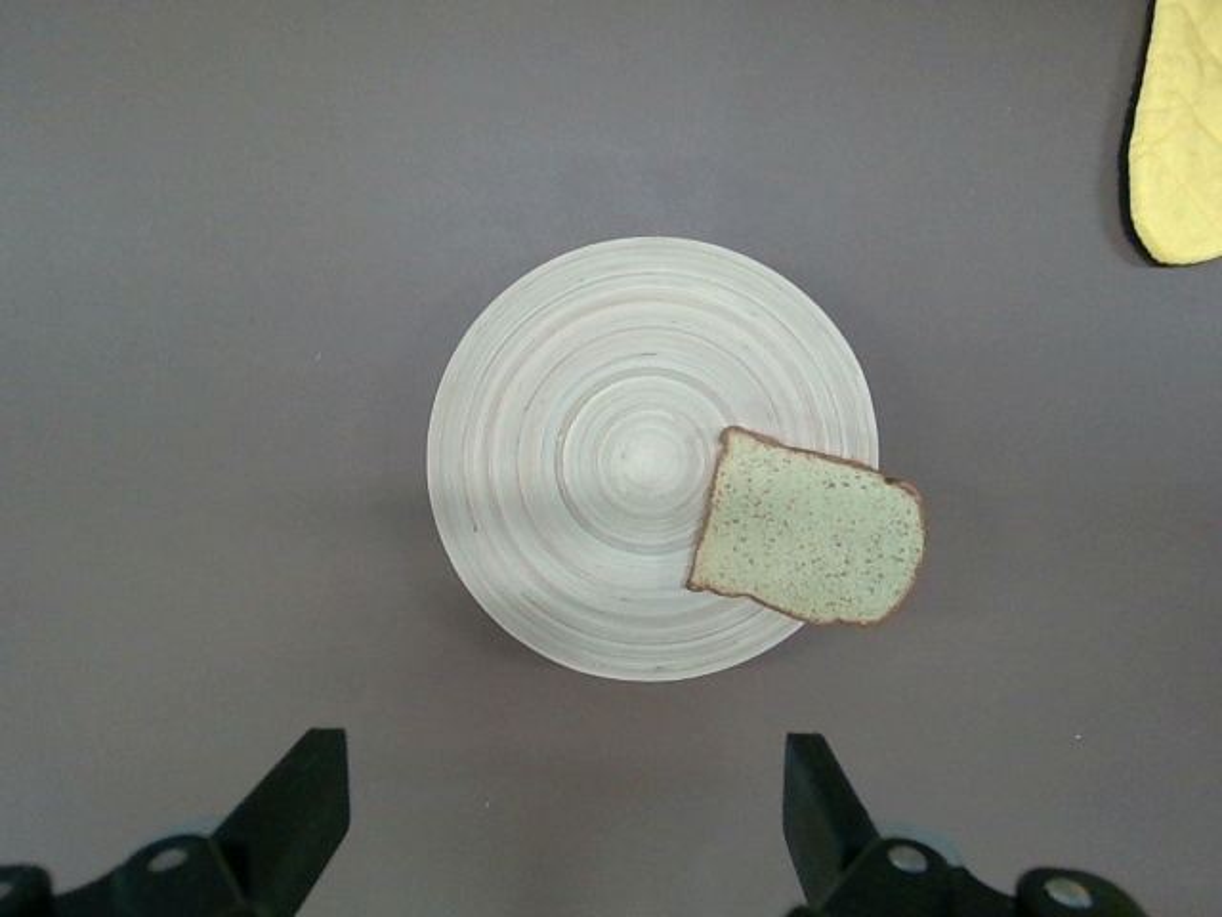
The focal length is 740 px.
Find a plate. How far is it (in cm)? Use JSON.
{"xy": [592, 390], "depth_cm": 51.1}
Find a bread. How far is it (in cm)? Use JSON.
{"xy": [812, 535], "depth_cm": 48.4}
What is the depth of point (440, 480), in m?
0.50
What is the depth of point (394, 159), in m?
0.50
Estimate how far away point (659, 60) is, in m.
0.49
